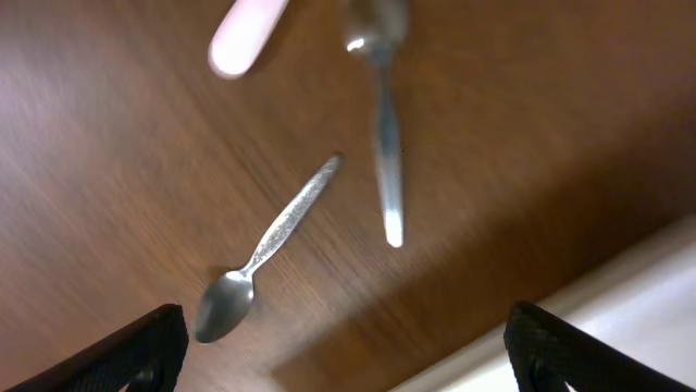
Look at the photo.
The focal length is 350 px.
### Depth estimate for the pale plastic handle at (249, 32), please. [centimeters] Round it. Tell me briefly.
From the lens, the pale plastic handle at (249, 32) is about 17 cm away.

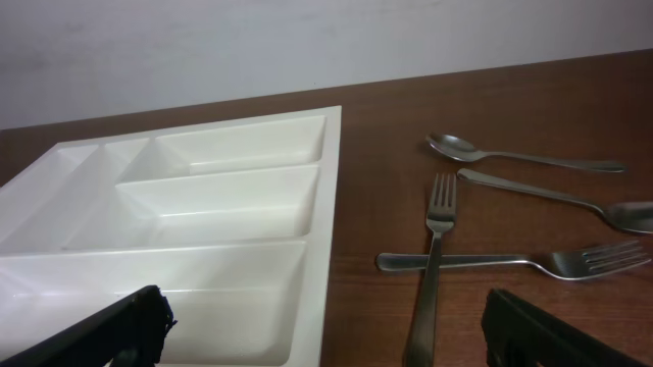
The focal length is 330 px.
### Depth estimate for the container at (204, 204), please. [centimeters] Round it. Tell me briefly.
From the lens, the container at (204, 204) is about 40 cm away.

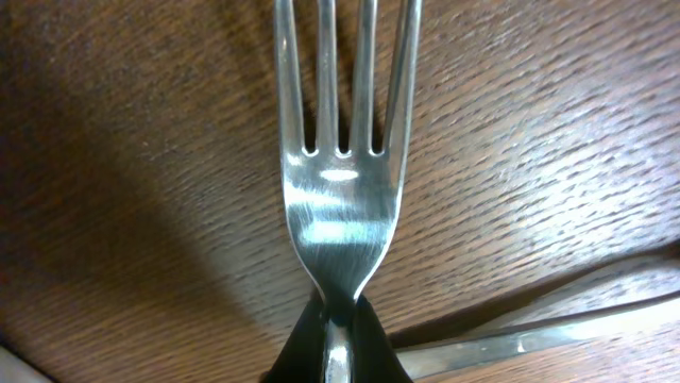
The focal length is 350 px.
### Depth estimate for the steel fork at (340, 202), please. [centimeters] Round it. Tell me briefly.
From the lens, the steel fork at (340, 202) is about 8 cm away.

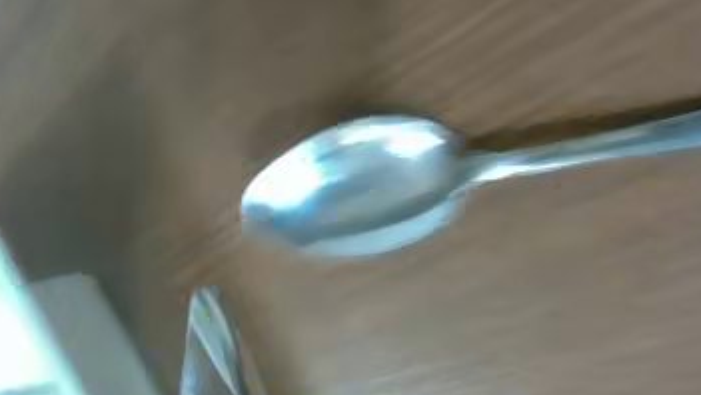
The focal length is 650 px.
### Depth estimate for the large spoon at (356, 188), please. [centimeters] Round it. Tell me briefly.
From the lens, the large spoon at (356, 188) is about 20 cm away.

